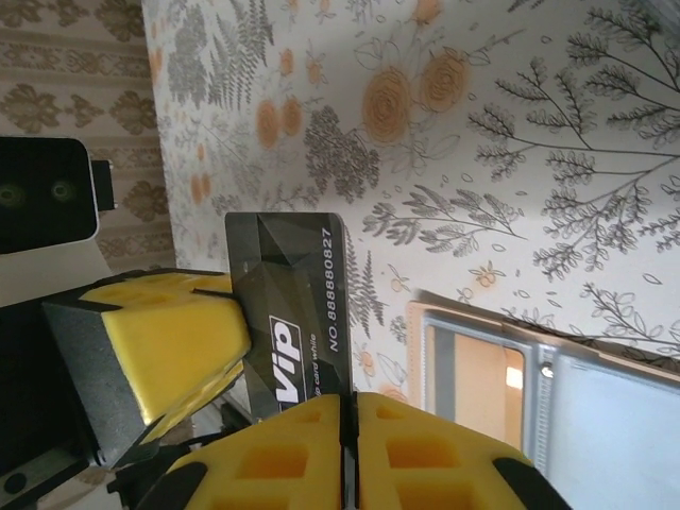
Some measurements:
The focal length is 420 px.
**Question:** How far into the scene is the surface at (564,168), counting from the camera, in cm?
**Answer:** around 16.3 centimetres

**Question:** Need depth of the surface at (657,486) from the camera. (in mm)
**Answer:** around 150 millimetres

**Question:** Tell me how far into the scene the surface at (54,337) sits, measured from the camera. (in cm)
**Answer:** around 13.1 centimetres

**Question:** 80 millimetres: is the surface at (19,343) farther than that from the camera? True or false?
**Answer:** true

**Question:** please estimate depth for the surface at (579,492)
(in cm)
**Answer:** around 17.1 centimetres

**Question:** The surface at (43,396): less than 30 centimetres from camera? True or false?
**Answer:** true

